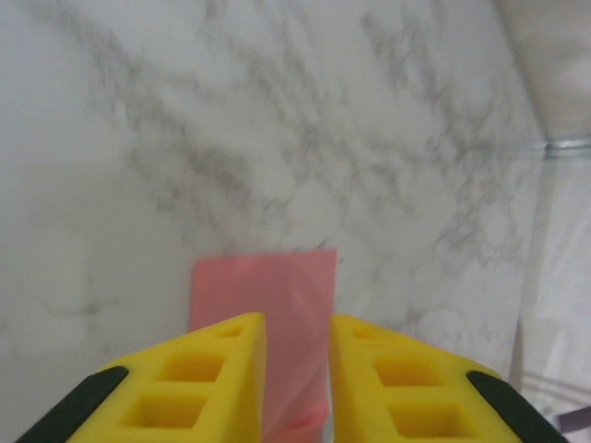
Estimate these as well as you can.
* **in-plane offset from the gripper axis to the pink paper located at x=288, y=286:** left 0.6 cm, down 5.3 cm
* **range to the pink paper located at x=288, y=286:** 19.3 cm
